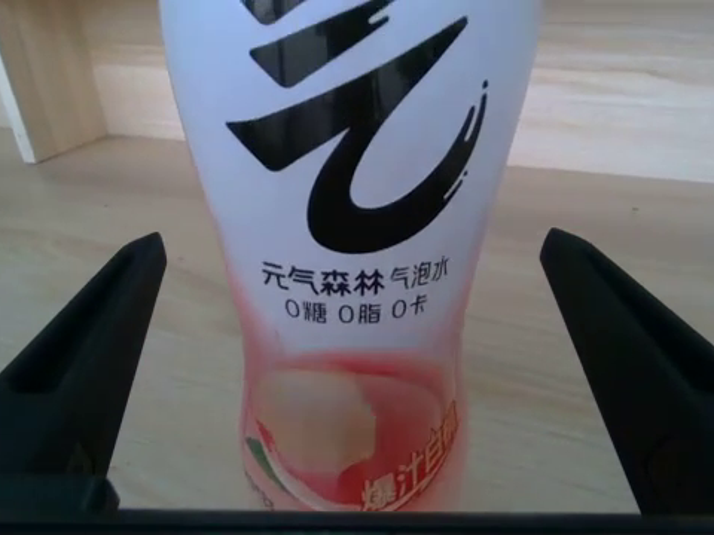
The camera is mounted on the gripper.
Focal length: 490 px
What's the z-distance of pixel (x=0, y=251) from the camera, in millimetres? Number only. 319
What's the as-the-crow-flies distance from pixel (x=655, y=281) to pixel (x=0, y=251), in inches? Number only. 16.2
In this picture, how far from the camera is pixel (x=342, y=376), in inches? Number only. 3.8
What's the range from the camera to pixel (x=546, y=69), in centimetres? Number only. 37.8
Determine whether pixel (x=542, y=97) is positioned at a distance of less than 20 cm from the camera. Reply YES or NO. NO
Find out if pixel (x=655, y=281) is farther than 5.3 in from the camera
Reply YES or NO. YES
